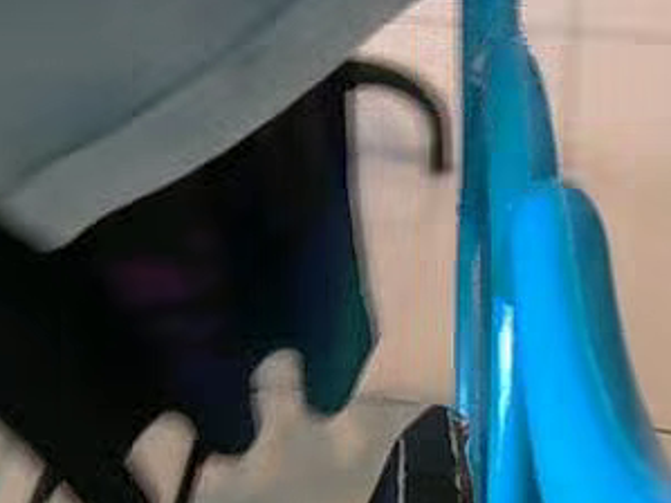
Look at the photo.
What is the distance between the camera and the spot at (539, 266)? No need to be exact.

about 3 in

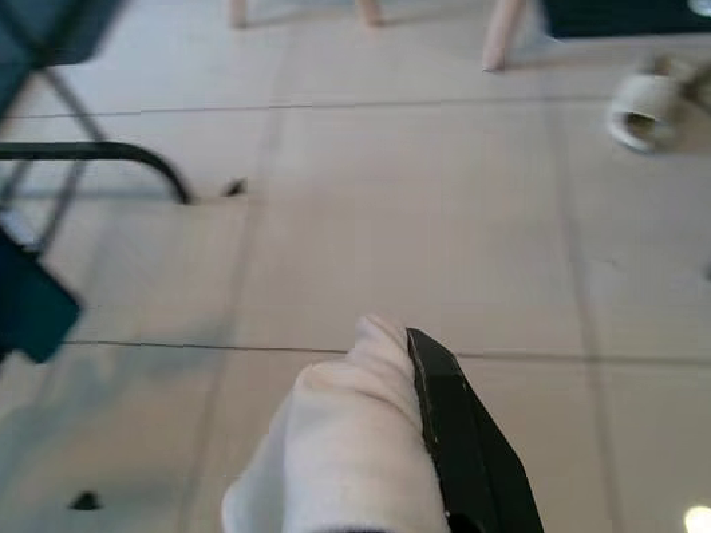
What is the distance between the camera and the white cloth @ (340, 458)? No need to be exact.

about 3 in

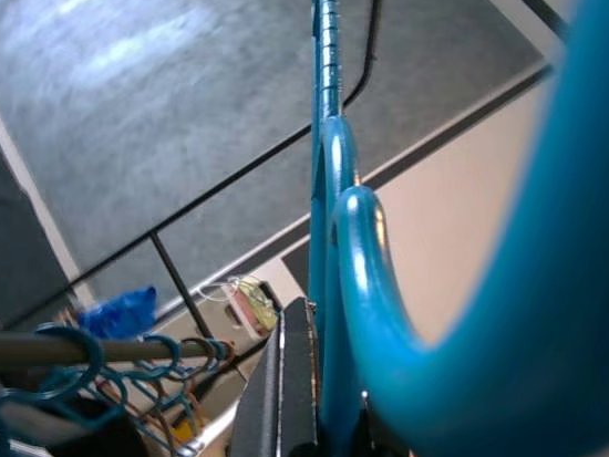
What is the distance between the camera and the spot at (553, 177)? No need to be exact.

about 2 in

